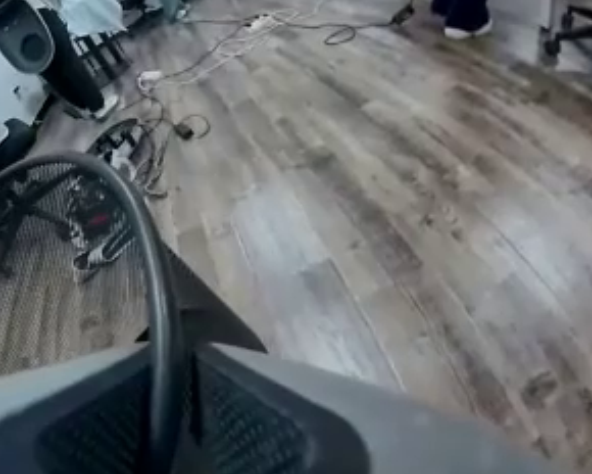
Q1. need distance the spot at (252, 7) to the spot at (331, 70)
(in cm)
A1. 160.4 centimetres

Q2. Tell me the distance between the spot at (448, 327) and the spot at (68, 11). (in cm)
A2. 273.0 centimetres

Q3. How much more depth does the spot at (331, 70) have than the spot at (196, 223)? (in cm)
A3. 36.5 centimetres

Q4. Say how far the spot at (3, 154) is from the spot at (29, 278). (in cm)
A4. 56.2 centimetres

Q5. Depth to the spot at (3, 154), please. (in cm)
A5. 80.7 centimetres

Q6. The spot at (252, 7) closer than 400 centimetres to the lens? Yes or no?
A6. Yes

Q7. the spot at (29, 278) or the spot at (448, 327) nearer to camera
A7. The spot at (448, 327)

